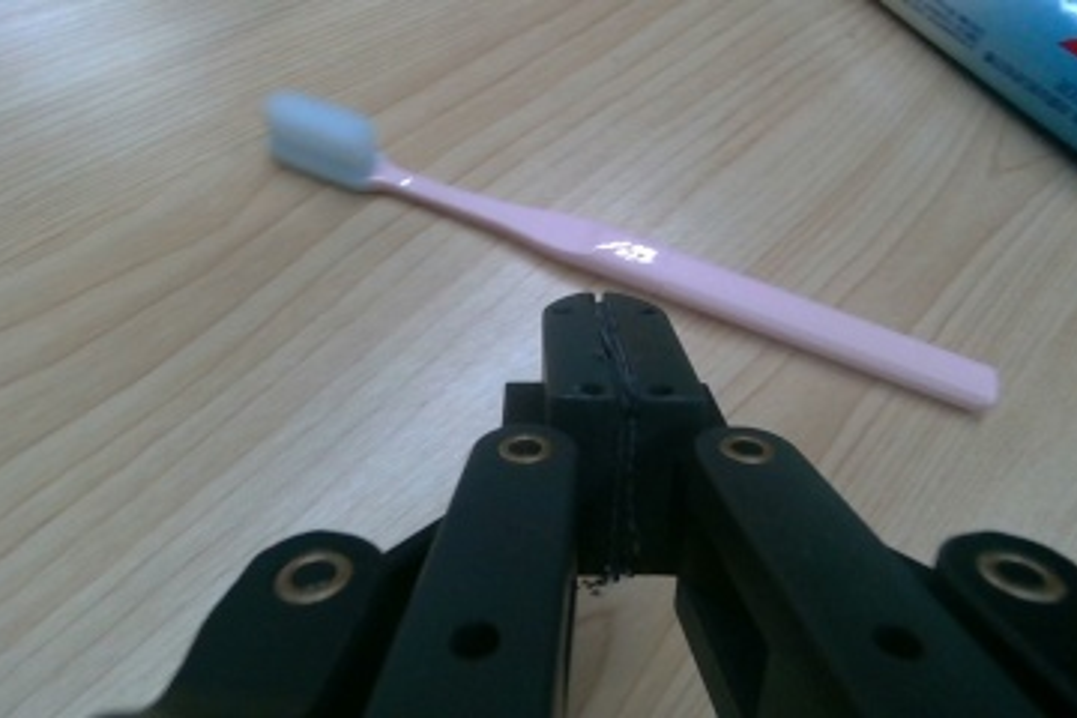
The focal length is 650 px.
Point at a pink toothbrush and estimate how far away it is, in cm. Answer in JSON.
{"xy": [626, 261], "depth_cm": 16.0}
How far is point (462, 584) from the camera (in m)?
0.06
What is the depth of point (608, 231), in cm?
16.2
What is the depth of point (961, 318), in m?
0.17
